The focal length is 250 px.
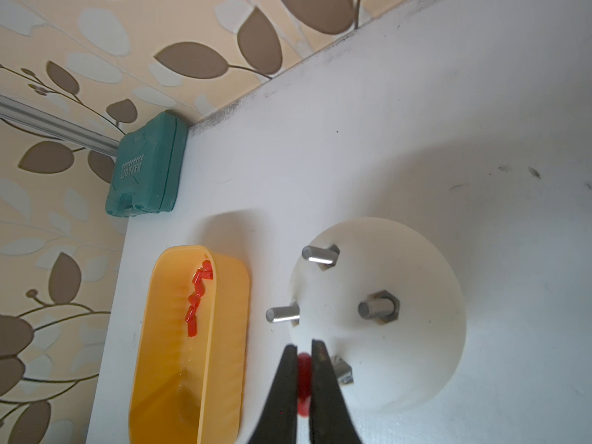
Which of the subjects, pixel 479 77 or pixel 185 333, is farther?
pixel 185 333

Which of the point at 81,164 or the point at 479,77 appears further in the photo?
the point at 81,164

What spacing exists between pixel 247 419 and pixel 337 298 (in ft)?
0.86

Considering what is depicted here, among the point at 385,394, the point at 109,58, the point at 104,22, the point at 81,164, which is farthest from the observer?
the point at 81,164

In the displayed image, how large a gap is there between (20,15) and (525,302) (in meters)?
0.67

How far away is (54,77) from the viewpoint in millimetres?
462

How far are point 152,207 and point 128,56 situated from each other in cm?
24.3

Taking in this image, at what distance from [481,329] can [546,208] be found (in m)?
0.10

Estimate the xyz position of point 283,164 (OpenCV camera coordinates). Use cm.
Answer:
(-1.7, -7.6, 35.1)

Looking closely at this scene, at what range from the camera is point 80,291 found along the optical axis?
2.061ft

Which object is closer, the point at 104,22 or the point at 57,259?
the point at 104,22

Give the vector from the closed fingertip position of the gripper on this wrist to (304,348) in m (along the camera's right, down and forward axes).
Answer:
(0.003, 0.018, 0.046)

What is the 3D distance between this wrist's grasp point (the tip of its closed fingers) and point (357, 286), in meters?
0.05

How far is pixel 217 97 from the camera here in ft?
1.57

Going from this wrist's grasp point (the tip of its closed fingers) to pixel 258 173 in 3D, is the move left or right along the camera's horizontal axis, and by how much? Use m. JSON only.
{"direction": "left", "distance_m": 0.060}

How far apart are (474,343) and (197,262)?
0.37 metres

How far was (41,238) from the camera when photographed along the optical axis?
57.6 centimetres

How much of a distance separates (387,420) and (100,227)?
762 mm

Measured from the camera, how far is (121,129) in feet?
2.01

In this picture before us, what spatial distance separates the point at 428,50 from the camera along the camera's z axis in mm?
253

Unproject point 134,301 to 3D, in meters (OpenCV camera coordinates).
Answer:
(-0.353, 0.162, 0.551)

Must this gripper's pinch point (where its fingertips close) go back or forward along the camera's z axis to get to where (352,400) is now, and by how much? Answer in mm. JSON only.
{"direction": "forward", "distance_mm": 33}

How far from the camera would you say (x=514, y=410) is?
169 millimetres

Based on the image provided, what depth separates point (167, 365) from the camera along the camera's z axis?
397mm

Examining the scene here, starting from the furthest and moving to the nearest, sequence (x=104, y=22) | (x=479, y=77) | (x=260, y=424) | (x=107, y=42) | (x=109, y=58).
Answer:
(x=109, y=58) → (x=107, y=42) → (x=104, y=22) → (x=479, y=77) → (x=260, y=424)

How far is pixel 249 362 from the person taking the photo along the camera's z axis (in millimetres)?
319

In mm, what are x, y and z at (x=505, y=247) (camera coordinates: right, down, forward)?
(160, 18, 187)
